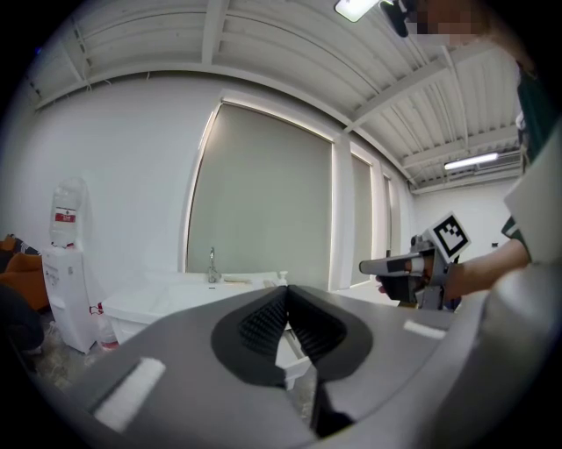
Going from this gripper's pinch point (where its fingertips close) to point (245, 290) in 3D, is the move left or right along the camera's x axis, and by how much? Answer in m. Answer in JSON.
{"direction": "left", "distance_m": 0.272}

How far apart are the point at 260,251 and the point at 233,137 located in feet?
3.832

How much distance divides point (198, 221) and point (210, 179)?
0.383 m

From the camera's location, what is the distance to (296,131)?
4.884ft

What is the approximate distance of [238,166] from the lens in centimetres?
116.0

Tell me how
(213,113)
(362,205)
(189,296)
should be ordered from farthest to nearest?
(362,205) → (213,113) → (189,296)

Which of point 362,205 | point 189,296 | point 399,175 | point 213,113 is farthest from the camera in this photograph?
point 399,175

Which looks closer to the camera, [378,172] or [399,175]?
[378,172]

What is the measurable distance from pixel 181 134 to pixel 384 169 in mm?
3303

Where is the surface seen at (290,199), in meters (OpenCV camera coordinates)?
(0.075, -0.258, 1.372)

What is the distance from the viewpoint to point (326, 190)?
1.615 m

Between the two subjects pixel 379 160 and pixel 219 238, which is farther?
pixel 379 160

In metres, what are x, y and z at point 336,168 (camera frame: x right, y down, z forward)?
(0.743, -0.767, 1.684)

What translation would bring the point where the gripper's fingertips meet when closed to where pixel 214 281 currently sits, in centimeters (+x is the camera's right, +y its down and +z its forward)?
(-48.5, 34.7, 71.5)

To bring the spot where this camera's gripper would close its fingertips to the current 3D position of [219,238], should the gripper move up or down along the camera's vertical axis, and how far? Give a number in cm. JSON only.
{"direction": "down", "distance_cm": 6.6}

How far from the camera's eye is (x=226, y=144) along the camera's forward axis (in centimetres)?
112.3

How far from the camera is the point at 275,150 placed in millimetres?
1340

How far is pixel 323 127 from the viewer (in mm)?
1528

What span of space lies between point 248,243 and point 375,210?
2.213 metres

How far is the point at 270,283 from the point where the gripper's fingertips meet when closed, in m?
0.932

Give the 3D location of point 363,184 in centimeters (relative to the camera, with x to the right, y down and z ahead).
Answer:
(136.5, -67.5, 201.4)

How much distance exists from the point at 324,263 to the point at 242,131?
68.86 inches

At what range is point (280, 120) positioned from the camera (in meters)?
1.400

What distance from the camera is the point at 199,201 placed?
100.4cm

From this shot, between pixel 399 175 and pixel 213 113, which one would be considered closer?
pixel 213 113

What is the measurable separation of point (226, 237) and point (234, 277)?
35.0cm

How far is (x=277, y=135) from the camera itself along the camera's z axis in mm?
1364
